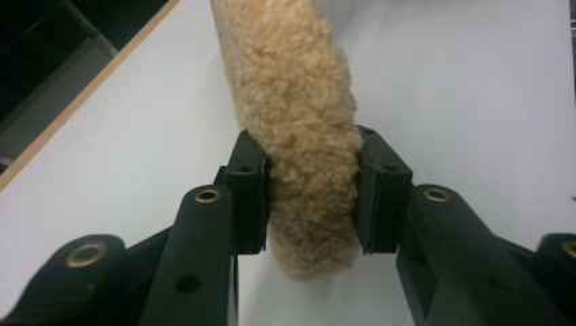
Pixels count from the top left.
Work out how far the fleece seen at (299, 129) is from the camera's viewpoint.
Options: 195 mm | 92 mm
92 mm
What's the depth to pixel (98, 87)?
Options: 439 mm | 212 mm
439 mm
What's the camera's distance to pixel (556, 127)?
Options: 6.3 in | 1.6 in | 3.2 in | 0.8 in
6.3 in
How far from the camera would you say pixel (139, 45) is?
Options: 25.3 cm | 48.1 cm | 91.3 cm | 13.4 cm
48.1 cm
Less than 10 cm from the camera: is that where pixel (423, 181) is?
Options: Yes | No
No
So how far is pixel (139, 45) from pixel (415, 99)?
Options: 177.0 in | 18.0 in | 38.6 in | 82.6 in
18.0 in
